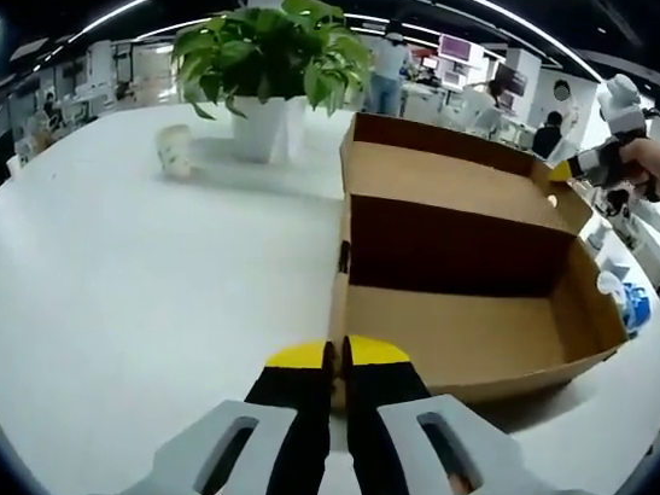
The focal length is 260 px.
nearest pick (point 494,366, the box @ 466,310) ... Point 494,366
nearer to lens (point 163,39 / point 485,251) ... Point 485,251
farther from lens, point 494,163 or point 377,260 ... Point 494,163
